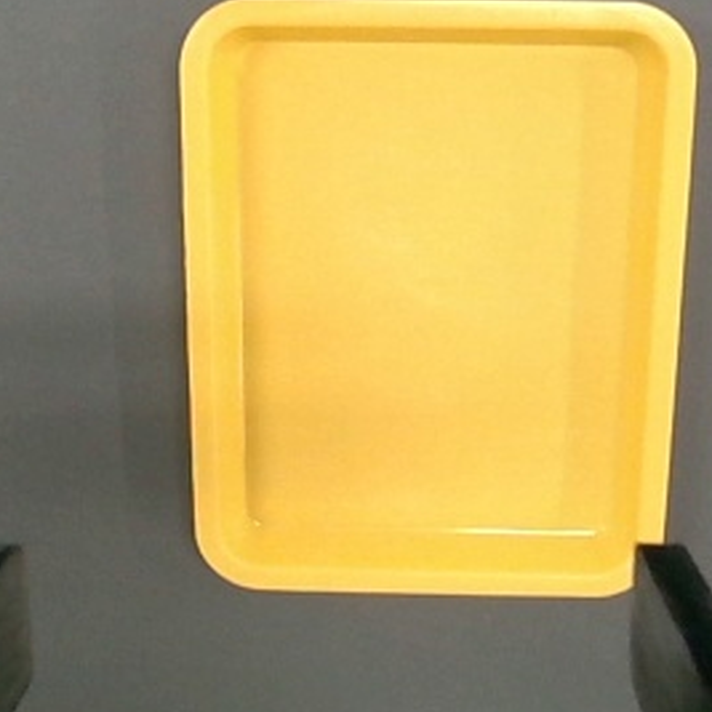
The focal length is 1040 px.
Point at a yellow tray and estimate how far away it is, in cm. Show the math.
Pixel: (438, 188)
Endpoints: (433, 590), (439, 1)
Apparent size = sqrt((439 - 433)^2 + (590 - 1)^2) = 589 px
Actual size ≈ 33.0 cm
Distance = focal length * actual size / apparent size = 1040 * 33.0 / 589 = 58.3 cm
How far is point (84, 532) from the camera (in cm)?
61.8
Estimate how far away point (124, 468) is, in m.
0.61
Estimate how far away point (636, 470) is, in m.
0.57
